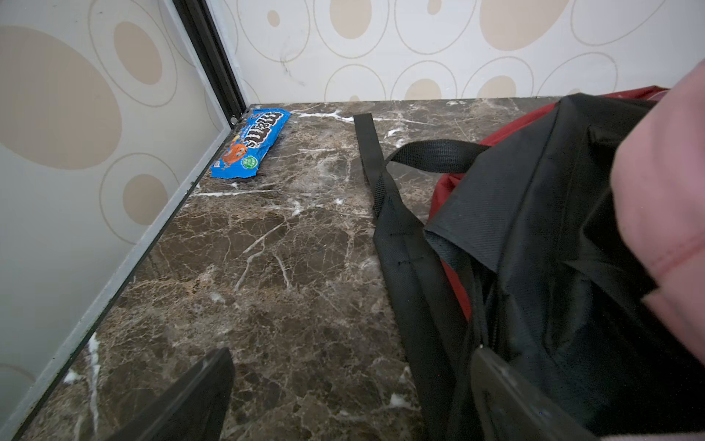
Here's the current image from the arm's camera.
wrist cam: the blue candy packet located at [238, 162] above or below the jaws' center line, how far
[millimeters] Digits only. Use signs: + is up.
15
wrist cam: the backpack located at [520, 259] above or below the jaws' center line, how far
[millimeters] Digits only. Use signs: + is up.
11
How far does the TCP still need to travel forward to reach the level of the backpack? [millimeters] Digits only.
46
